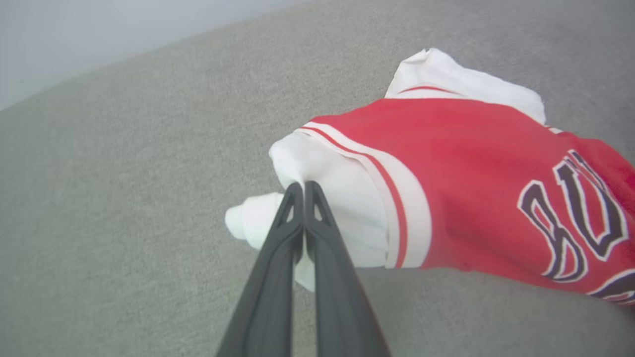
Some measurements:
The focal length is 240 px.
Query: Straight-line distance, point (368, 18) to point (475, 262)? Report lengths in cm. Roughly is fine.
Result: 30
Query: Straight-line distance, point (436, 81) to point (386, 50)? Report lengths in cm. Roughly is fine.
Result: 7
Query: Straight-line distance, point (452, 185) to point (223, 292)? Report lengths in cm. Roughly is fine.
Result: 17
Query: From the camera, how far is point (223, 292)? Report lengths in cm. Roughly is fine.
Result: 18
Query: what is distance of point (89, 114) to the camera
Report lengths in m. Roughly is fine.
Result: 0.28
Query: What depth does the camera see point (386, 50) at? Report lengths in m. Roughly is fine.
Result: 0.28
